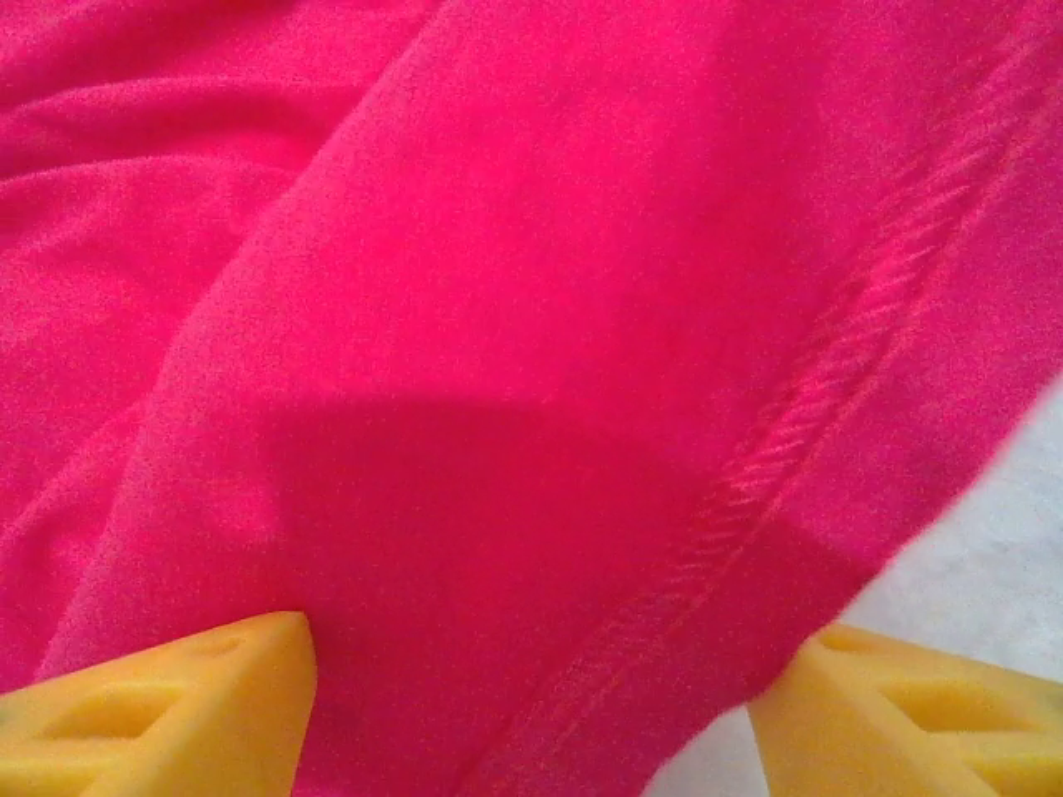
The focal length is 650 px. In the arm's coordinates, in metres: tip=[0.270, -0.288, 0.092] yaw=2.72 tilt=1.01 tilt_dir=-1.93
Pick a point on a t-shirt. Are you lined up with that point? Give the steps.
T-shirt: at (548, 415)
Going straight down, the gripper lands at: (527, 647)
Offset right in the picture ≈ 0.005 m
Offset up in the picture ≈ 0.023 m
Picture right, in the arm's axes = (cos(yaw), sin(yaw)) = (cos(2.72), sin(2.72)) = (-0.912, 0.409)
Picture up, in the arm's axes = (-sin(yaw), cos(yaw)) = (-0.409, -0.912)
Move = offset right × picture right + offset up × picture up = 0.005 × (-0.912, 0.409) + 0.023 × (-0.409, -0.912) = (-0.014, -0.019) m
New position = tip + move = (0.270, -0.288) + (-0.014, -0.019) = (0.256, -0.307) m
Length of the move = √((-0.014)² + (-0.019)²) = 0.024 m
Lined up (within 0.02 m)? 0.024 ≥ 0.02, so no
